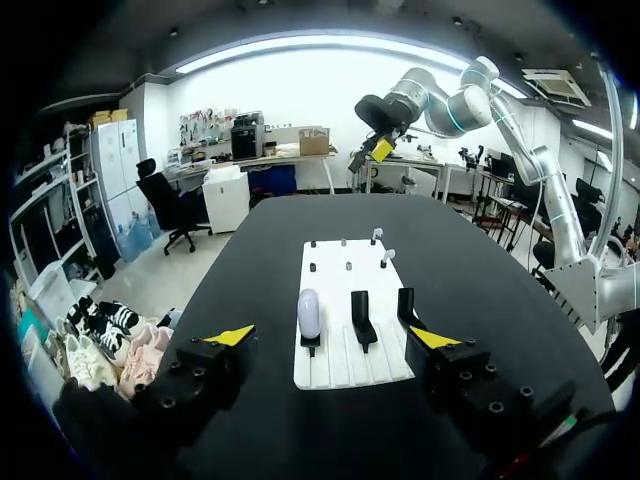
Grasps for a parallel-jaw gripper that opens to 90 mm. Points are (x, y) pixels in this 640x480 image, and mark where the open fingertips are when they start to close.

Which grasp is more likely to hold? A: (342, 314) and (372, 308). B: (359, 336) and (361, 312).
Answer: A

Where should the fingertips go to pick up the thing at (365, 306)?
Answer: [[343, 328], [377, 324]]

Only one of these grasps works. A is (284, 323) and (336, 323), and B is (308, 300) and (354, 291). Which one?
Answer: A

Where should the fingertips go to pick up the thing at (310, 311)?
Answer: [[290, 322], [330, 322]]

